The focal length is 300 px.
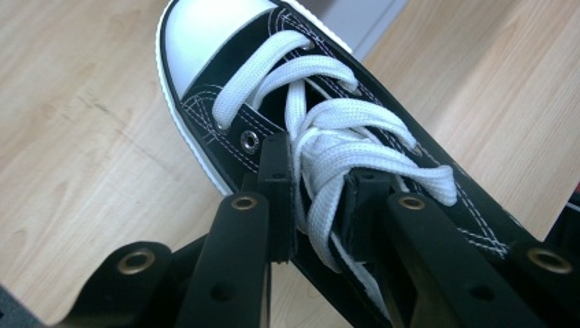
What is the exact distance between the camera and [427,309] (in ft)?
0.184

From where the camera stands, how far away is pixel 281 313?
0.775ft

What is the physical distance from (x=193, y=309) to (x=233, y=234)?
0.77 inches

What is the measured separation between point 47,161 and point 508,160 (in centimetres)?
40.6

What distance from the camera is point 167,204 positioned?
9.89 inches

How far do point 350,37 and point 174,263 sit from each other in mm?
261

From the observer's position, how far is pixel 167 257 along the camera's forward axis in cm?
6.3

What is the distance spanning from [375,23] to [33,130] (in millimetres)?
325

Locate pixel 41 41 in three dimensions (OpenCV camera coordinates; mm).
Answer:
(-234, -115, 278)

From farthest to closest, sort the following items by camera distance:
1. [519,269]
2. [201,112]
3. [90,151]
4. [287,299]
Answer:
[90,151] → [287,299] → [201,112] → [519,269]

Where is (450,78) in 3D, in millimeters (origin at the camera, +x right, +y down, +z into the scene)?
(150, -79, 272)

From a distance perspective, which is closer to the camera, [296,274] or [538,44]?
[296,274]

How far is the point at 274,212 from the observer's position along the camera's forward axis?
8.5 cm

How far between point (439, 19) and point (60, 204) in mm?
384

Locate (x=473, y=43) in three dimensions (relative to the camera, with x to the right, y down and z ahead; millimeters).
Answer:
(176, -115, 279)

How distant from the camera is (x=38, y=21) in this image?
0.282 meters

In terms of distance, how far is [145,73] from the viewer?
27.3 cm

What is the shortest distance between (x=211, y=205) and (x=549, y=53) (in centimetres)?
34.2

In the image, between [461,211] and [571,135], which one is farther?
[571,135]

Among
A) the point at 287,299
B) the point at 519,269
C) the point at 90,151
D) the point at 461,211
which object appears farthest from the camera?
the point at 90,151

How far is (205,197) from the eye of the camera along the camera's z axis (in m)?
0.252

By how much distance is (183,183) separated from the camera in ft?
0.835

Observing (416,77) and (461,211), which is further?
(416,77)
